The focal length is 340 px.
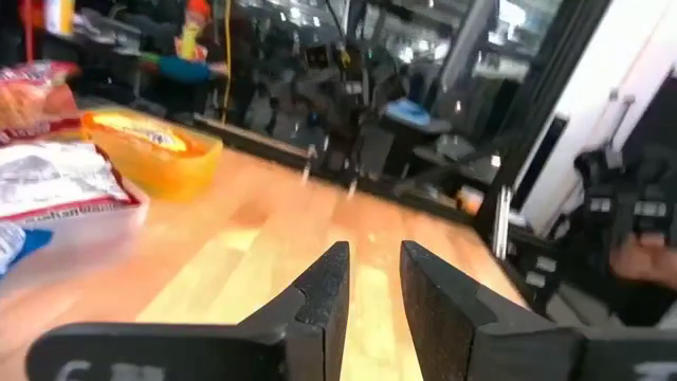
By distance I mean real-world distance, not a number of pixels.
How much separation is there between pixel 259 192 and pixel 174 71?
5.197 feet

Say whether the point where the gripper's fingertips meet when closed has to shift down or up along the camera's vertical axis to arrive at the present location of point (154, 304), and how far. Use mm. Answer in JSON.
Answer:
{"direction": "down", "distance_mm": 78}

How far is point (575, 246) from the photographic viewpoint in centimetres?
77.6

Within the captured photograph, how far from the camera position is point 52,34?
177.6 cm

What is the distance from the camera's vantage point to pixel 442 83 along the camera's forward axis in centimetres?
115.3

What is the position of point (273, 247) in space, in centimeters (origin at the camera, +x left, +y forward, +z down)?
(8.9, 44.5, 6.9)

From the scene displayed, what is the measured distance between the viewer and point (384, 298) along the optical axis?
0.421 metres

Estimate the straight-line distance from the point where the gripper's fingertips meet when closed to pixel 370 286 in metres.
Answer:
0.342

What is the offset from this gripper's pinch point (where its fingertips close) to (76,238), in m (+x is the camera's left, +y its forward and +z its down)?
(0.231, 0.172, 0.018)

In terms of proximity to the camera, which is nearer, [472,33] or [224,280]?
[224,280]

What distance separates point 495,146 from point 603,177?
21.6 centimetres

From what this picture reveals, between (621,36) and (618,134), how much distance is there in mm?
764

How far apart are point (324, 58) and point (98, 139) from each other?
13.61 inches

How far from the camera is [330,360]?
0.216ft

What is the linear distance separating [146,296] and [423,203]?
61.4 centimetres

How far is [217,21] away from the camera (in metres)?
3.000

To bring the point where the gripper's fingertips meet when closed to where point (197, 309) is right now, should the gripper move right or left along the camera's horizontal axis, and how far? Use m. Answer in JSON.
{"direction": "left", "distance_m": 0.141}

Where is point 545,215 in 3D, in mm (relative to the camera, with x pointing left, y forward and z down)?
(-1927, 3219, 205)

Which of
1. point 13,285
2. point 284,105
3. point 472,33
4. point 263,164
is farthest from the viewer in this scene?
point 472,33

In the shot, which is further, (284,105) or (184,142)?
(284,105)

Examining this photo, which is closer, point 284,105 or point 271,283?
point 271,283

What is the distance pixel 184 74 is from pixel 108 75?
1.618 m

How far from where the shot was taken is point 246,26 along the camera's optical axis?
3.166 meters

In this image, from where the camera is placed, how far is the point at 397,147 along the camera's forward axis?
1207 mm

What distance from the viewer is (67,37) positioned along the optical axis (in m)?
1.782

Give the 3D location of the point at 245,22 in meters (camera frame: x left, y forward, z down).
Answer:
(0.886, 3.147, -1.581)

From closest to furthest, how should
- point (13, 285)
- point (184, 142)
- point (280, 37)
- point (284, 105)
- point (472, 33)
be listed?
1. point (13, 285)
2. point (184, 142)
3. point (284, 105)
4. point (472, 33)
5. point (280, 37)
